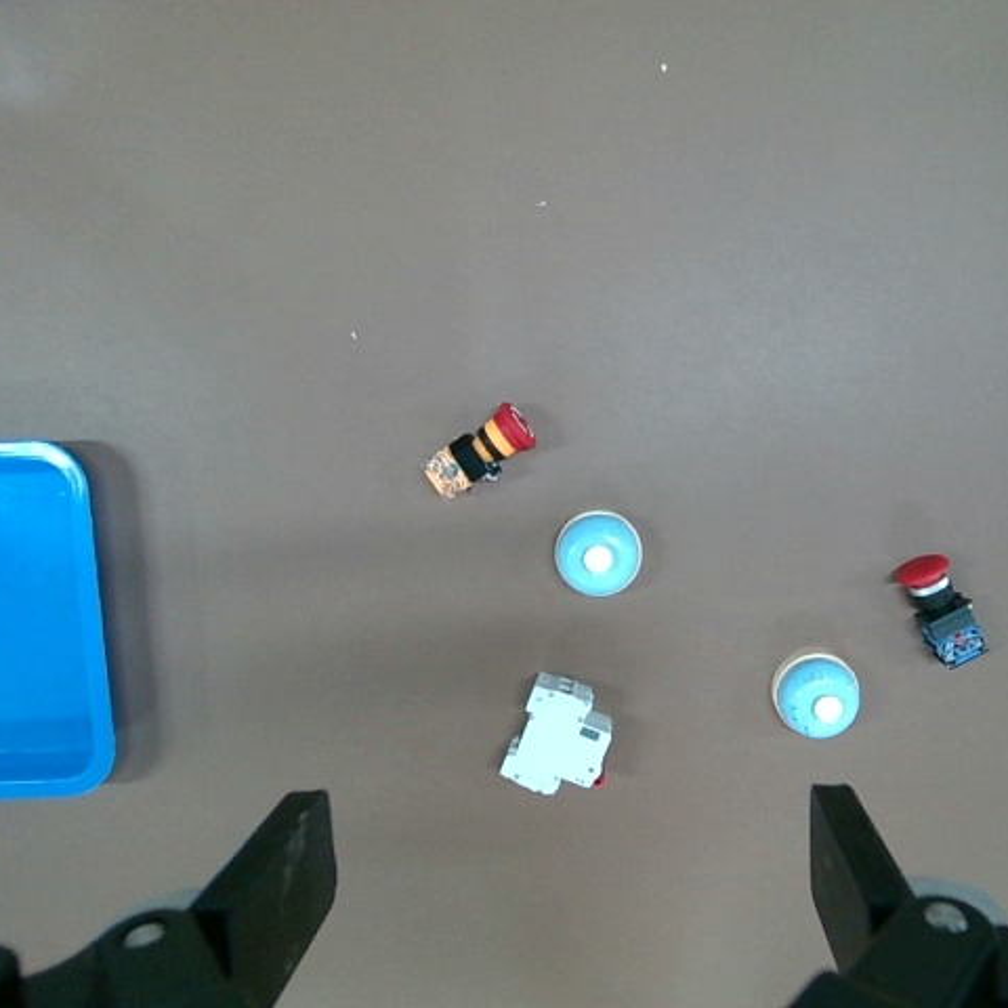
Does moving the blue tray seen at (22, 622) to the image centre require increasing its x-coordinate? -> yes
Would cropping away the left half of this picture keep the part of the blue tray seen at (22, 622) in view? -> no
